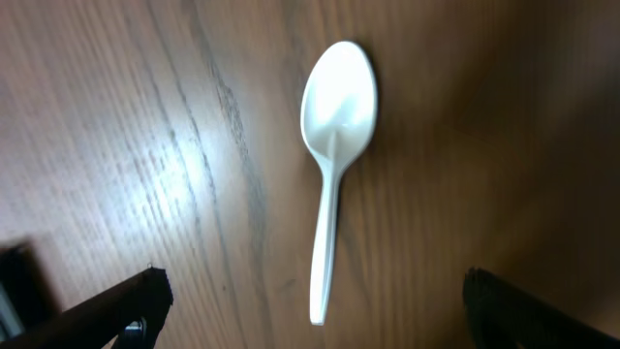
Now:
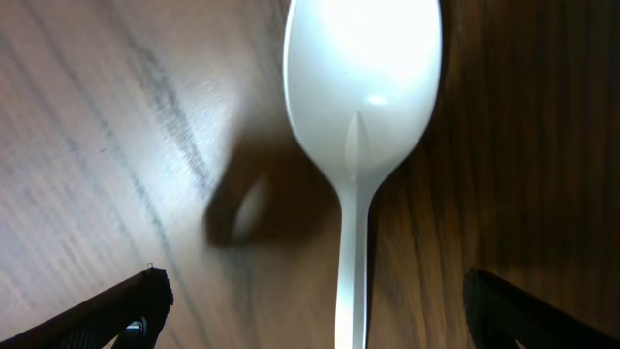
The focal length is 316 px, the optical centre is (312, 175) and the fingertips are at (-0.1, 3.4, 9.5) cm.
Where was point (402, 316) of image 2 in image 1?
[354, 257]
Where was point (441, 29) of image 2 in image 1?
[376, 93]
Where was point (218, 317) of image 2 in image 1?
[239, 253]
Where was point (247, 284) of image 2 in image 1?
[261, 231]
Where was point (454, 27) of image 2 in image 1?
[383, 93]
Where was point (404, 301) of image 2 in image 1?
[355, 246]
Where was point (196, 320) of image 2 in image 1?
[224, 256]
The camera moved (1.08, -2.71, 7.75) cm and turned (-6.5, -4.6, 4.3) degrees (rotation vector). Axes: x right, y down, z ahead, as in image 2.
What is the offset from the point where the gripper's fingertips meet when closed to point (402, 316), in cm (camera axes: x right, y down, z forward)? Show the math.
Same point in image 1: (354, 257)
Lens distortion: small
Without the rotation = (354, 257) rotated by (6.5, 4.6, -4.3) degrees = (384, 216)
Disparity in y = 216 - 316 = -100 px
Pixels from centre = 216 - 175 = 41 px
Depth = (focal length * move down - pixels from centre * move ahead) / disparity = (316 * (-2.71) - 41 * 7.75) / (-100) = (-856.36 - 317.75) / (-100) = -1174.11 / (-100) = 11.7 cm
Right of the camera = (x - centre x) * depth / focal length = (402 - 312) * 11.7 / 316 = 3.3 cm
Down from the camera = (y - centre y) * depth / focal length = (316 - 175) * 11.7 / 316 = 5.2 cm
From the fingertips = (right, down, depth) - fingertips = (3.3, 5.2, 11.7) - (-0.1, 3.4, 9.5) = (3.4, 1.8, 2.2) cm
Between the fingers? no
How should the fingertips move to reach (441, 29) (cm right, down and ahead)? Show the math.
Same point in image 1: (376, 93)
Lens distortion: small
Without the rotation = (376, 93) rotated by (6.5, 4.6, -4.3) degrees = (398, 45)
Disparity in x = 398 - 441 = -43 px
Pixels from centre = 398 - 312 = 86 px
Depth = (focal length * move right - pixels from centre * move ahead) / disparity = (316 * 1.08 - 86 * 7.75) / (-43) = (341.28 - 666.5) / (-43) = -325.22 / (-43) = 7.6 cm
Right of the camera = (x - centre x) * depth / focal length = (441 - 312) * 7.6 / 316 = 3.1 cm
Down from the camera = (y - centre y) * depth / focal length = (29 - 175) * 7.6 / 316 = -3.5 cm
From the fingertips = (right, down, depth) - fingertips = (3.1, -3.5, 7.6) - (-0.1, 3.4, 9.5) = (3.2, -6.9, -1.9) cm
Between the fingers? no
